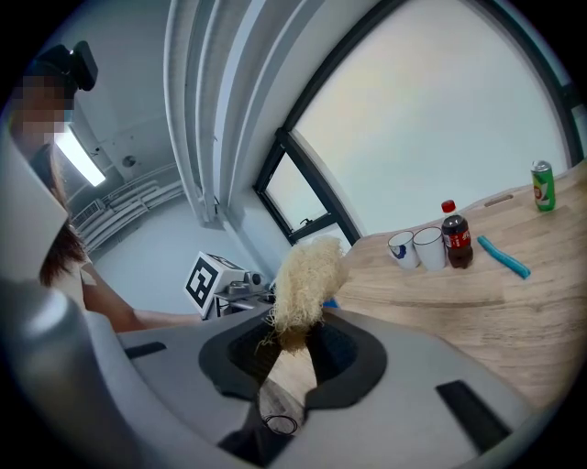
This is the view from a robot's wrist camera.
- From this vantage point, how far off is the scrubber?
- 9.6 cm from the camera.
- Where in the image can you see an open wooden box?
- There isn't an open wooden box in this view.
- Order the spot at pixel 332,291 and the spot at pixel 383,164 by distance to the camera: which is closest?
- That would be the spot at pixel 332,291.
